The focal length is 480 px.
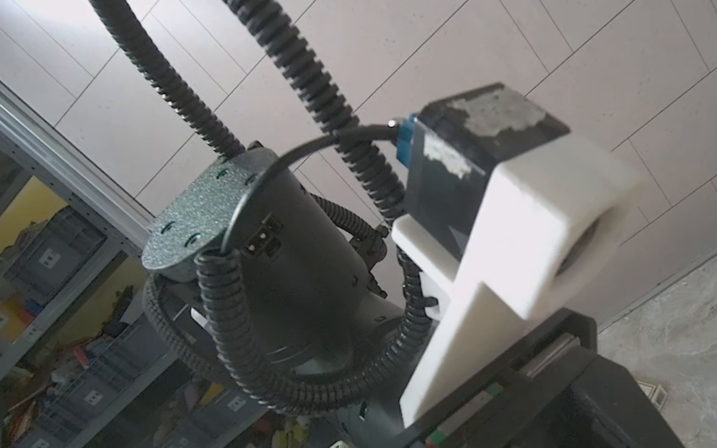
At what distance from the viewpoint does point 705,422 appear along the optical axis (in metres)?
0.430

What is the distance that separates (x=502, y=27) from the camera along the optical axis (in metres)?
0.585

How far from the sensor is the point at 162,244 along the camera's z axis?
0.184m

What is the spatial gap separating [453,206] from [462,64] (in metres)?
0.547

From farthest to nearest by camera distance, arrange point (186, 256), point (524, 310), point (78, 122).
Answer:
point (78, 122)
point (186, 256)
point (524, 310)

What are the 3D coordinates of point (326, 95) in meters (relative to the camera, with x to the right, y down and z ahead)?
(-0.007, -0.031, 0.129)

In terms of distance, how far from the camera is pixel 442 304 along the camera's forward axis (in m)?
0.132

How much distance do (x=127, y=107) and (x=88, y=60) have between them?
0.214ft

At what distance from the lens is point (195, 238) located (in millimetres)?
171

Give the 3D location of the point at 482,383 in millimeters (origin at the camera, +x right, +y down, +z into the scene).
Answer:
(40, 48, 148)

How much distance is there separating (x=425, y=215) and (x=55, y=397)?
2553 millimetres

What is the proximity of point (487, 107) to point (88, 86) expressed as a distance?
0.719 m

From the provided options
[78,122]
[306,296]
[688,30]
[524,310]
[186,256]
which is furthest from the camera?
[78,122]

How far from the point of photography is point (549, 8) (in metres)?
0.567

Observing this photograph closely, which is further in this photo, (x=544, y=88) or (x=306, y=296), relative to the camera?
(x=544, y=88)

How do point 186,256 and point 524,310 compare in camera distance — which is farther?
point 186,256

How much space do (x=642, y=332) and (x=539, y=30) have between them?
39.1 centimetres

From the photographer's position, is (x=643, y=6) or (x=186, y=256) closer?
(x=186, y=256)

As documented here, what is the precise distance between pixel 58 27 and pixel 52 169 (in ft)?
0.596

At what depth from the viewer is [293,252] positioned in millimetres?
182

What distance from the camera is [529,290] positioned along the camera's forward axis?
0.315 ft

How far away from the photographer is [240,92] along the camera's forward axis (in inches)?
26.71

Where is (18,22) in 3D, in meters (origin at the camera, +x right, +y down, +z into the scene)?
(-0.406, -0.232, 0.691)
